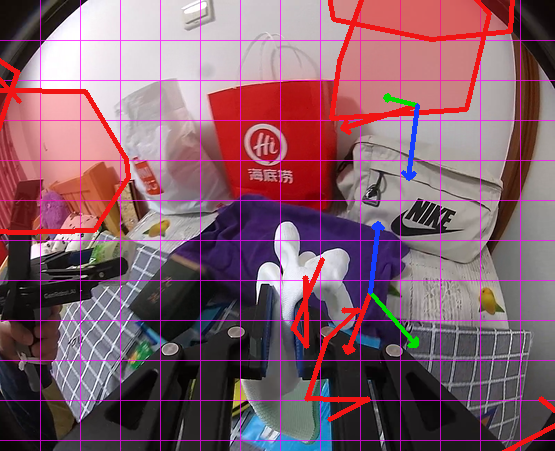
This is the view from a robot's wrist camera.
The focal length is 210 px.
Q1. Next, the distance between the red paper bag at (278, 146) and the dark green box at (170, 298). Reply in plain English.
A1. A straight line from the red paper bag at (278, 146) to the dark green box at (170, 298) would be 30.9 cm long.

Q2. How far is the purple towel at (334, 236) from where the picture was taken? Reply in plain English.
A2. The photo places the purple towel at (334, 236) at a depth of 38.7 cm.

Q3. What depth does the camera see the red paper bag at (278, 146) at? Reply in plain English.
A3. Looking through the camera, the red paper bag at (278, 146) is about 36.6 cm away.

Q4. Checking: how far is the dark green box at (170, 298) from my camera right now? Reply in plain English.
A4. The dark green box at (170, 298) has a depth from the camera of 25.1 cm.

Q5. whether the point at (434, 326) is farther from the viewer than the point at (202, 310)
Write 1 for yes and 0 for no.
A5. 0

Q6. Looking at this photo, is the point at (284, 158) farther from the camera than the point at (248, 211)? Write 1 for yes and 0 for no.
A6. 0

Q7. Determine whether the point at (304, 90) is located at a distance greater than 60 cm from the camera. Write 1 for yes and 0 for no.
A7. 0

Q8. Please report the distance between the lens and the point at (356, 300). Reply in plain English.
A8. The depth of the point at (356, 300) is 28.3 cm.

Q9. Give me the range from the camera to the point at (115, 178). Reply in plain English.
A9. Measured from the camera, the point at (115, 178) is 75.2 cm away.

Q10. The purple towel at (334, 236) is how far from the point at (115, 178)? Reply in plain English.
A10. The straight-line distance between the point at (115, 178) and the purple towel at (334, 236) is 98.8 cm.

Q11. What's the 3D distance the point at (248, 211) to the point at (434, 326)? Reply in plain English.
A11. A straight line from the point at (248, 211) to the point at (434, 326) would be 41.5 cm long.

